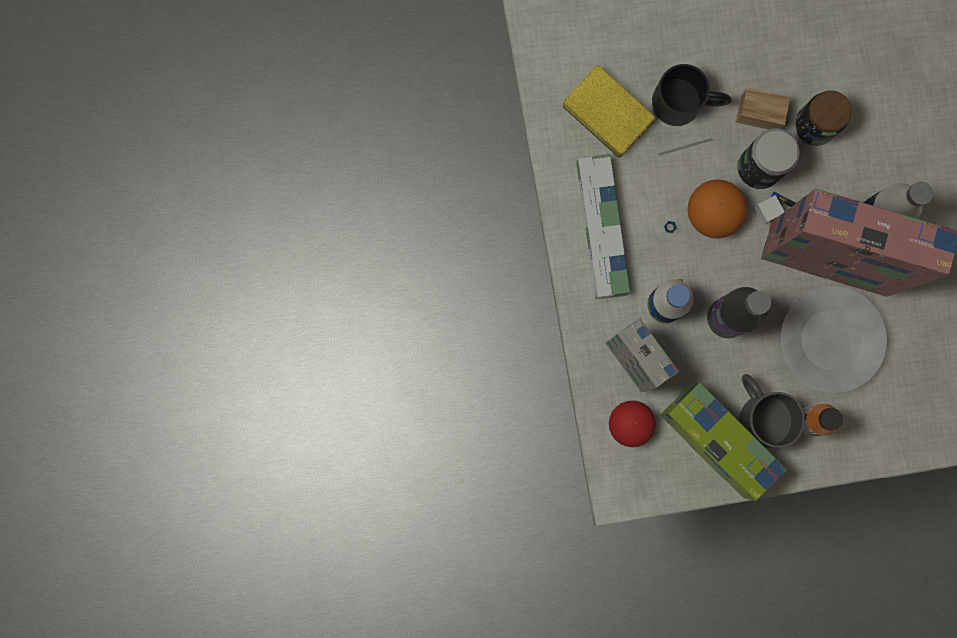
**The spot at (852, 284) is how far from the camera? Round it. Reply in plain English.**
Depth: 2.1 m.

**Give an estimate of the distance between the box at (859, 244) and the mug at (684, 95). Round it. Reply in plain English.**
It's about 0.4 m.

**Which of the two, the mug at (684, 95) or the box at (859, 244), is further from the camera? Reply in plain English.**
The farther one is the mug.

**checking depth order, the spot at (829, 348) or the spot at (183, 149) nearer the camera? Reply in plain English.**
That's the spot at (829, 348).

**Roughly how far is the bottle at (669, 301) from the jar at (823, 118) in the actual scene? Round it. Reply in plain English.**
~0.3 m

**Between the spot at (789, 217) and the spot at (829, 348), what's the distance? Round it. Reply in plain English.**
I'd say 0.2 m.

